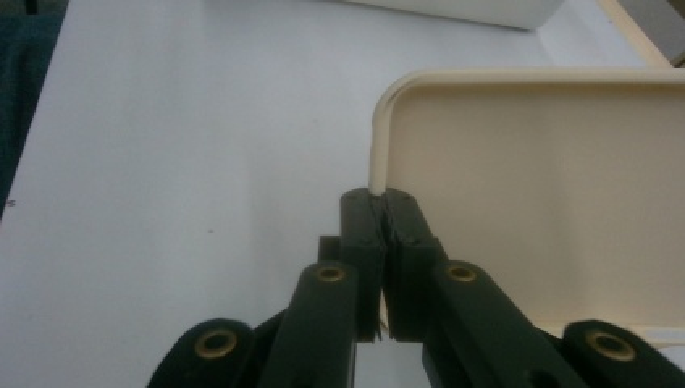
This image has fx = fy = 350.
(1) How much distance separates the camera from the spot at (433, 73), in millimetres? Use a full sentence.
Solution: The image puts the spot at (433, 73) at a depth of 113 mm.
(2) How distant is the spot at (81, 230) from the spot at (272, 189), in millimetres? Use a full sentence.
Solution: The segment joining the spot at (272, 189) and the spot at (81, 230) has a length of 87 mm.
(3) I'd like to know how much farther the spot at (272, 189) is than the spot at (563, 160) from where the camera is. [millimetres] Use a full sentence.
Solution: Depth-wise, the spot at (272, 189) exceeds the spot at (563, 160) by 57 mm.
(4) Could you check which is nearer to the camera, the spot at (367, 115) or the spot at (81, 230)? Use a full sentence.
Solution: Looking at the spot at (367, 115) and the spot at (81, 230), the camera sits closer to the spot at (81, 230).
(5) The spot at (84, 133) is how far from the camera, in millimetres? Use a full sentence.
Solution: The distance from the camera to the spot at (84, 133) is 178 mm.
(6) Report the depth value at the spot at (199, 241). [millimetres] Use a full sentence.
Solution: The depth of the spot at (199, 241) is 165 mm.
